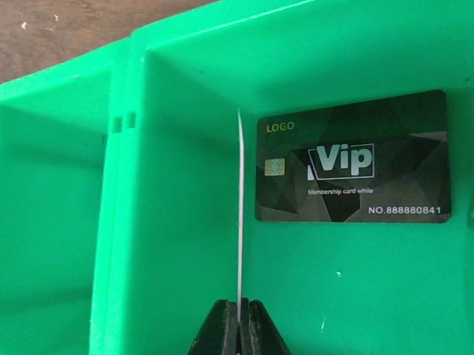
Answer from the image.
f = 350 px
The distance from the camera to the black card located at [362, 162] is 6 in.
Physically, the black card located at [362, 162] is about 3 in in length.
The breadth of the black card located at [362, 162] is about 2 in.
